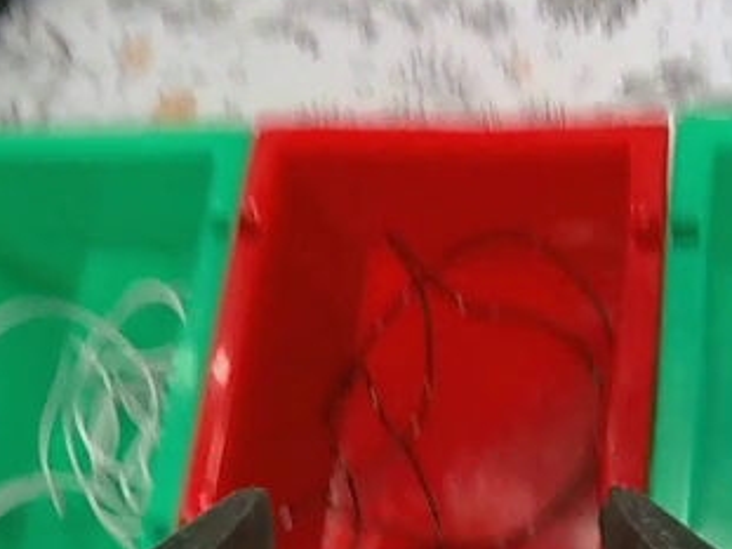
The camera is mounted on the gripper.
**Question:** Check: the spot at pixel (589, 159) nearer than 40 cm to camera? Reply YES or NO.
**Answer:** YES

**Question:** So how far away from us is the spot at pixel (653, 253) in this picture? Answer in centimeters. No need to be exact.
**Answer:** 23

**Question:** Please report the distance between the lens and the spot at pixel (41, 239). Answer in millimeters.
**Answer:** 341

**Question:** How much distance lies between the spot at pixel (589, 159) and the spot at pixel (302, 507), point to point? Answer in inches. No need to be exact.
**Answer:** 6

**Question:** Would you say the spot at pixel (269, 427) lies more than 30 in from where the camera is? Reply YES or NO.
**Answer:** NO

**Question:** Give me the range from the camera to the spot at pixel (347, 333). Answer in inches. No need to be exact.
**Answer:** 12

